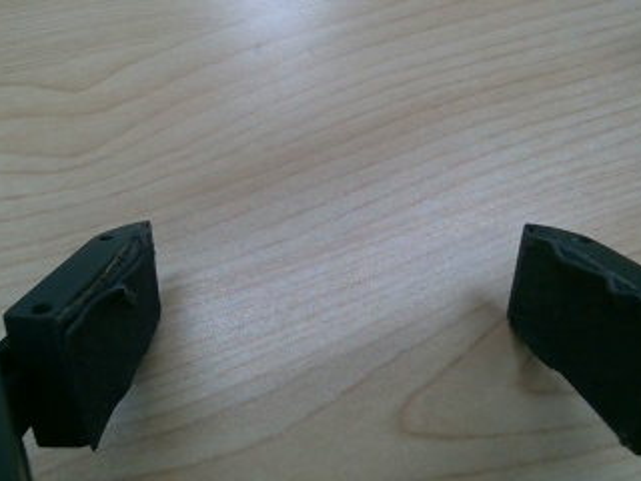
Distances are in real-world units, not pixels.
Measured point to point, the spot at pixel (421, 41) and the spot at pixel (439, 21) are twelve millimetres apart.
The z-distance from the camera to the spot at pixel (421, 41) is one hundred forty-four millimetres.
From the camera, the spot at pixel (439, 21) is more distant than the spot at pixel (89, 93) by twenty-three millimetres.
Of the spot at pixel (349, 191) and the spot at pixel (555, 95), the one nearer the lens is the spot at pixel (349, 191).
The spot at pixel (75, 119) lies at roughly one hundred twenty-one millimetres from the camera.
